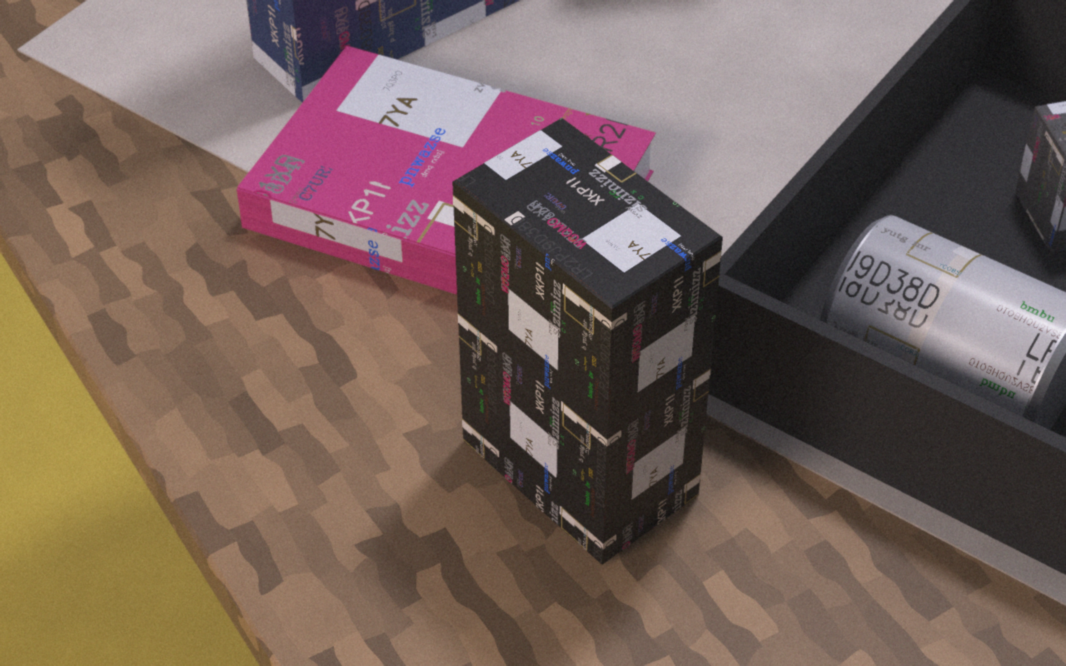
Seen from the camera, the surface at <1018, 68> lies at a depth of 112.3 cm.
From the surface at <810, 252> to the surface at <734, 337> it is 10.4 cm.
The can @ <954, 316> has a depth from the camera of 91.5 cm.
By my estimate, the box @ <584, 335> is 81.5 cm from the camera.
The surface at <338, 194> appears at a camera distance of 103.3 cm.
Of the surface at <810, 252> and the surface at <100, 472>, the more remote from the camera is the surface at <100, 472>.
The can @ <954, 316> and the box @ <584, 335> are 19.7 cm apart.
